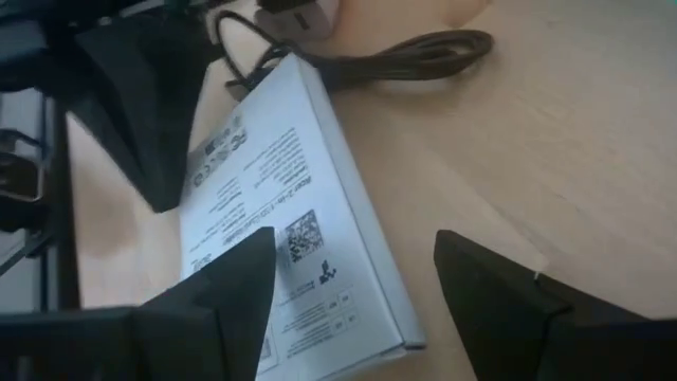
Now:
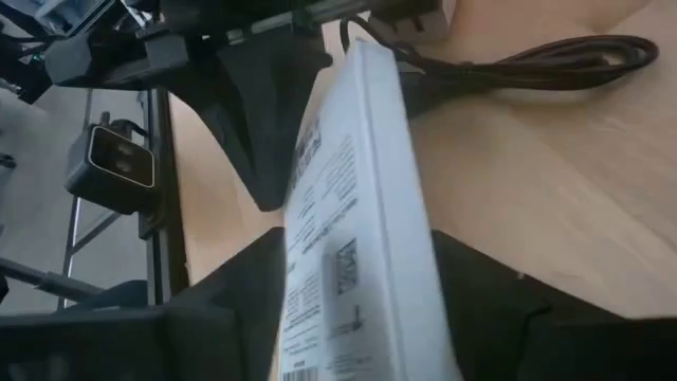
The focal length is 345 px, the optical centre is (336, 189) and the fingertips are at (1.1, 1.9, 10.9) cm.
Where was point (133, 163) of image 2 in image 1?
[12, 176]
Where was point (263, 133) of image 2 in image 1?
[147, 126]
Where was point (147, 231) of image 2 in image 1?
[35, 248]
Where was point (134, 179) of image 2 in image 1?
[14, 192]
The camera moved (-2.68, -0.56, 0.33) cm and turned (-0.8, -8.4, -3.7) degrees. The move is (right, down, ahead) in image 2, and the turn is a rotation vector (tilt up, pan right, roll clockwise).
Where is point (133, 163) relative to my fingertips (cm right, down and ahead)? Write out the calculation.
In image 1: (12, 176)
Lens distortion: small
Corrected for the turn = (12, 176) rotated by (0.8, 8.4, 3.7) degrees = (97, 156)
Shift in x = 97 - 133 = -36 px
Pixels from centre = 97 - 336 = -239 px
Depth = (focal length * move right - pixels from centre * move ahead) / shift = (345 * (-2.68) - (-239) * 0.33) / (-36) = (-924.6 - (-78.87)) / (-36) = -845.73 / (-36) = 23.5 cm
Right of the camera = (x - centre x) * depth / focal length = (133 - 336) * 23.5 / 345 = -13.8 cm
Down from the camera = (y - centre y) * depth / focal length = (163 - 189) * 23.5 / 345 = -1.8 cm
Offset = (right, down, depth) - fingertips = (-13.8, -1.8, 23.5) - (1.1, 1.9, 10.9) = (-14.9, -3.7, 12.6) cm
Between the fingers? no
